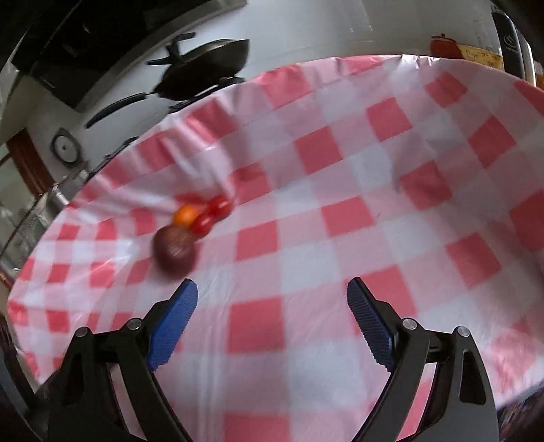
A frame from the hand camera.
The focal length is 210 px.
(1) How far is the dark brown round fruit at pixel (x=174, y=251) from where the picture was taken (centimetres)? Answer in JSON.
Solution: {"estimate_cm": 22.8}
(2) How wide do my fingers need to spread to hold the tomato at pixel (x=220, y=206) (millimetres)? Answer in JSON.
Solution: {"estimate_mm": 35}
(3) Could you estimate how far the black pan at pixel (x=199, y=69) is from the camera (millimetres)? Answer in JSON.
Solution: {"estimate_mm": 369}
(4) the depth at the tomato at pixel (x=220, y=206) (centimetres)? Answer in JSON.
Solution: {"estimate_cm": 30.4}
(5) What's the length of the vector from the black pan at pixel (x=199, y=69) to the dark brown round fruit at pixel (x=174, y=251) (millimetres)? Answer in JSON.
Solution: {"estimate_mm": 424}
